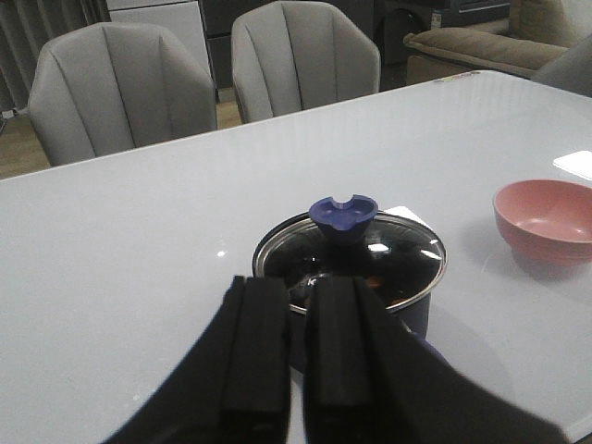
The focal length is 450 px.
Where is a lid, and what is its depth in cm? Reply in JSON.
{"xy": [400, 256], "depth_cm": 39.5}
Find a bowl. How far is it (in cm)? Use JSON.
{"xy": [543, 216], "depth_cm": 56.4}
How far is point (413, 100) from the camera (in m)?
1.001
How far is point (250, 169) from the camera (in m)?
0.779
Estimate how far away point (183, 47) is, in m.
1.257
